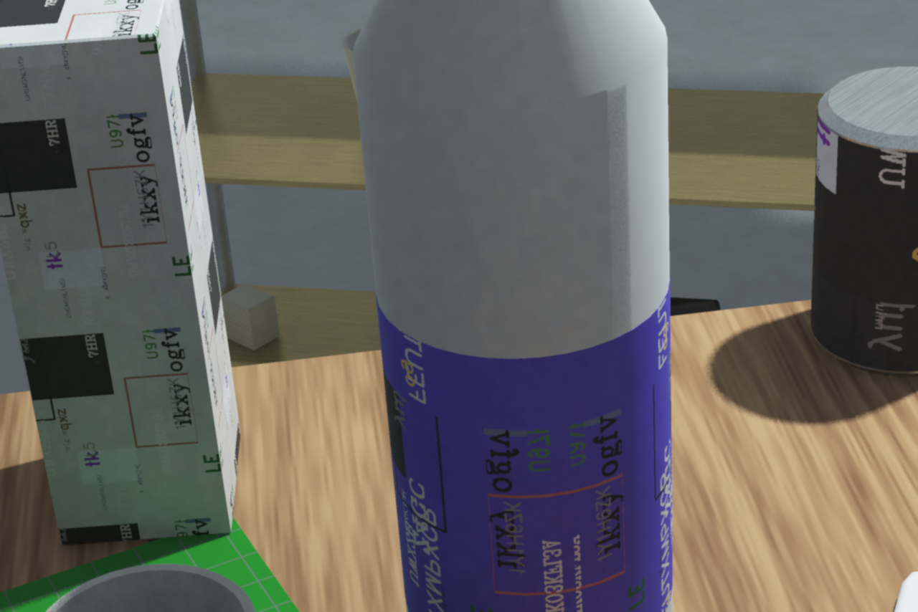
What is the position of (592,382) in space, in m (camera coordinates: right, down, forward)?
(0.038, 0.022, 0.564)

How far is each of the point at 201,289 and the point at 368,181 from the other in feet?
0.556

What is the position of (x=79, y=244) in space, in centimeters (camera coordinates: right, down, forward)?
(-13.1, -2.1, 68.6)

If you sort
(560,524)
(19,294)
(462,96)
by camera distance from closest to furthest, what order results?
(462,96) → (560,524) → (19,294)

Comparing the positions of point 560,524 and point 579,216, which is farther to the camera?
point 560,524

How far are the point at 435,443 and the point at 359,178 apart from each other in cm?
120.1

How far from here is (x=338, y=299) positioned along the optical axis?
2080 mm

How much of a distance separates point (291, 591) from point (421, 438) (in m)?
0.156

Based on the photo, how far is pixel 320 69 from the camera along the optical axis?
127.43 inches

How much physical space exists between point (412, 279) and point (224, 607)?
116 mm

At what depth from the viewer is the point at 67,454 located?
73.0 cm

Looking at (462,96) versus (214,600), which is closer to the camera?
(462,96)

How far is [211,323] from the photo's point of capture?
738 millimetres

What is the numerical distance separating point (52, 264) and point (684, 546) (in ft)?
0.821

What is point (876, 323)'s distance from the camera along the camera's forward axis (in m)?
0.803

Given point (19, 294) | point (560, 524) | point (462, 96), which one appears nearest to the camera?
point (462, 96)

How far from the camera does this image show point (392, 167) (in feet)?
1.782

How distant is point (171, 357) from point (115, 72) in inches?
4.41

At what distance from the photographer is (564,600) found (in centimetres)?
60.0

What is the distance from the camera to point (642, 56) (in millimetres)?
532

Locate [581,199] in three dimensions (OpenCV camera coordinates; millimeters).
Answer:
(33, -29, 534)

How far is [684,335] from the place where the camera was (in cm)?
85.5
